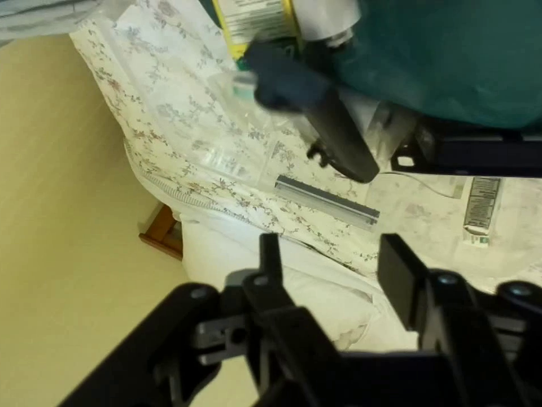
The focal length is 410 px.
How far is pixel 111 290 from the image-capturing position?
59.07 inches

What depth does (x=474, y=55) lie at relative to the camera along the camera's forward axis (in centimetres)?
21.2

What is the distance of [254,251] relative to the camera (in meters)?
1.358

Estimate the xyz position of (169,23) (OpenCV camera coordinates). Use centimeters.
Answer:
(-16.6, -29.3, 67.1)

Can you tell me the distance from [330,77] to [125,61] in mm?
677

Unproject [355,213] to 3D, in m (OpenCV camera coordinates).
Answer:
(0.098, 0.012, 0.482)

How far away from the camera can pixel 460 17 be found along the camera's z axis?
0.195 metres

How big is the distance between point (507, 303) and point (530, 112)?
0.207 meters

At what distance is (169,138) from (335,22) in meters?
0.891

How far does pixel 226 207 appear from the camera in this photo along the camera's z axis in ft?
4.377

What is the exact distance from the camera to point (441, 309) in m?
0.104

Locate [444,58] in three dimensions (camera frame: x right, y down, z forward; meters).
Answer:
(0.093, -0.078, 0.227)

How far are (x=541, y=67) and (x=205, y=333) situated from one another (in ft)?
0.747

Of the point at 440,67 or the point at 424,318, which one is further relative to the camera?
the point at 440,67

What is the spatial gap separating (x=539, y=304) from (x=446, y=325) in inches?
1.40

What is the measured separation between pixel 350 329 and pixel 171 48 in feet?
3.473

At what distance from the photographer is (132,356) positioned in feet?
0.299

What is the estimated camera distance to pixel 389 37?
0.801 ft

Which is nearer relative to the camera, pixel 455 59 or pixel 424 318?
pixel 424 318

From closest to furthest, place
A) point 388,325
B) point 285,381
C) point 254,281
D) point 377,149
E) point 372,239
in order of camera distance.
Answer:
point 285,381, point 254,281, point 377,149, point 372,239, point 388,325

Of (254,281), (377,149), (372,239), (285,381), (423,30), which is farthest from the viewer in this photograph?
(372,239)

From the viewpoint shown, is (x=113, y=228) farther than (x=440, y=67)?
Yes

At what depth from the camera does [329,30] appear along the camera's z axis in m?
0.246
